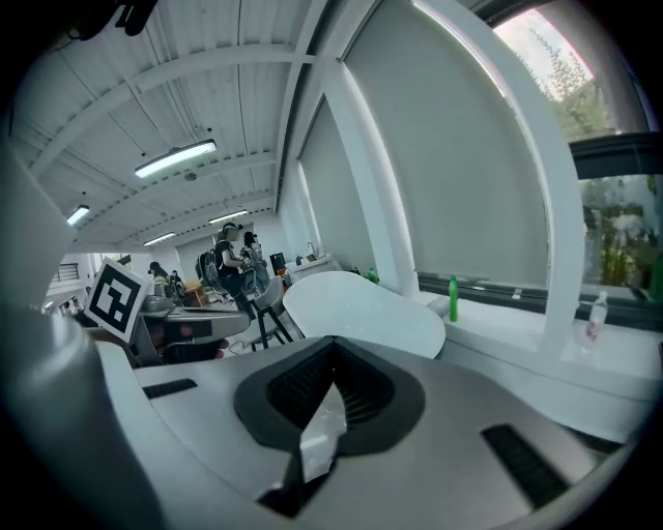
| distance camera to the surface at (227, 323) (centimeters) | 15.9 |
| distance camera to the surface at (450, 236) (centimeters) | 70.9 |
| distance camera to the surface at (388, 326) (centimeters) | 101.5 |
| distance camera to the surface at (349, 251) (centimeters) | 174.5 |
| distance camera to the surface at (297, 323) (centimeters) | 84.6 |
